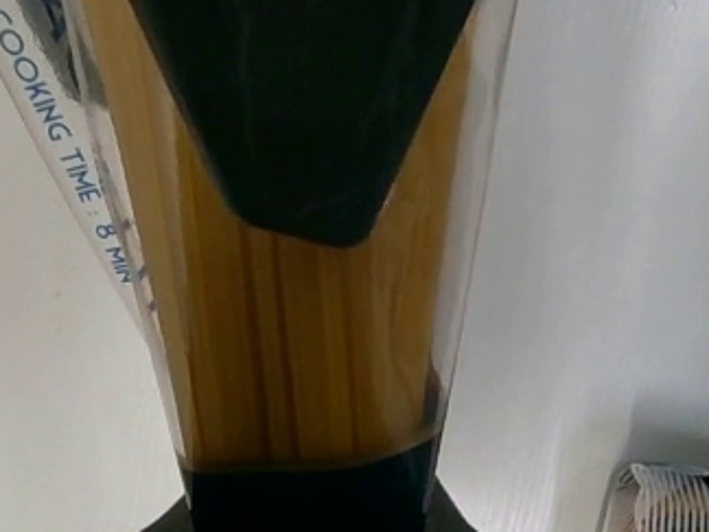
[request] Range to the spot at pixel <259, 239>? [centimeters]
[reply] roughly 7.7 cm
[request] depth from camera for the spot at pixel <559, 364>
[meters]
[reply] roughly 0.380 m
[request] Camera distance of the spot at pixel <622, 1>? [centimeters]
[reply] roughly 37.1 cm
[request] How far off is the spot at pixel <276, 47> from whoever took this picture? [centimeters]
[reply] roughly 6.6 cm
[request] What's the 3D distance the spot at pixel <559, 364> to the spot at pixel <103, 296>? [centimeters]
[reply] roughly 21.0 cm
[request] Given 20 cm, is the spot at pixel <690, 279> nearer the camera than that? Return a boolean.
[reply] false
